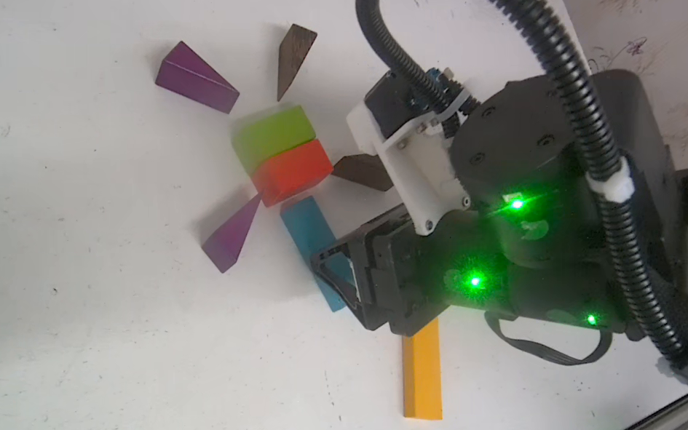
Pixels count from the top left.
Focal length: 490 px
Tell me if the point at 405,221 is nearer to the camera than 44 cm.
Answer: Yes.
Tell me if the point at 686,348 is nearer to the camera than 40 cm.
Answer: Yes.
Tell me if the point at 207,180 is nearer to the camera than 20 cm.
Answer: No.
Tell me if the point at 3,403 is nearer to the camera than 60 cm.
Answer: Yes.
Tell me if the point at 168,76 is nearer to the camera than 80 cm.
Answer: Yes.
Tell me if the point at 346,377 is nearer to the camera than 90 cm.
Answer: Yes.
